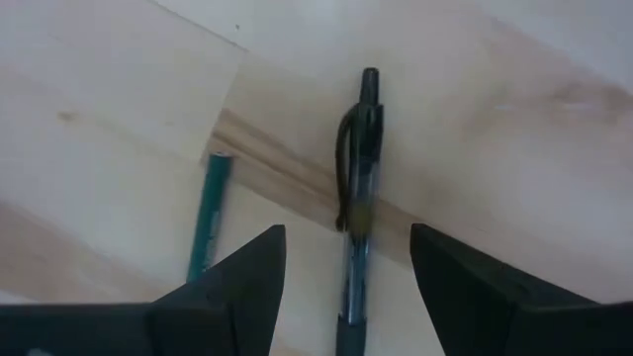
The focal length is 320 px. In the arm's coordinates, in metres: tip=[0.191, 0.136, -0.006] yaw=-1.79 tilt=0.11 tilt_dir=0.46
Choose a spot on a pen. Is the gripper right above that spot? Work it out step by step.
Pen: pixel (361, 123)
Spot straight below the gripper: (347, 227)
Gap right in the picture ≈ 0.003 m
Gap up in the picture ≈ 0.037 m
Picture right, in the arm's axes = (cos(yaw), sin(yaw)) = (cos(-1.79), sin(-1.79)) = (-0.217, -0.976)
Picture up, in the arm's axes = (-sin(yaw), cos(yaw)) = (0.976, -0.217)
Move = gap right × picture right + gap up × picture up = 0.003 × (-0.217, -0.976) + 0.037 × (0.976, -0.217) = (0.035, -0.011) m
Goal = tip + move = (0.191, 0.136) + (0.035, -0.011) = (0.226, 0.125) m
Distance to move = √(0.035² + (-0.011)²) = 0.037 m
Lined up (within 0.02 m)? 0.037 ≥ 0.02, so no
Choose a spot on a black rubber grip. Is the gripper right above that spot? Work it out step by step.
Black rubber grip: pixel (350, 332)
Spot straight below the gripper: (347, 227)
Gap right in the picture ≈ 0.002 m
Gap up in the picture ≈ -0.043 m
Picture right, in the arm's axes = (cos(yaw), sin(yaw)) = (cos(-1.79), sin(-1.79)) = (-0.217, -0.976)
Picture up, in the arm's axes = (-sin(yaw), cos(yaw)) = (0.976, -0.217)
Move = gap right × picture right + gap up × picture up = 0.002 × (-0.217, -0.976) + (-0.043) × (0.976, -0.217) = (-0.042, 0.007) m
Goal = tip + move = (0.191, 0.136) + (-0.042, 0.007) = (0.149, 0.143) m
Distance to move = √((-0.042)² + 0.007²) = 0.043 m
Lined up (within 0.02 m)? 0.043 ≥ 0.02, so no
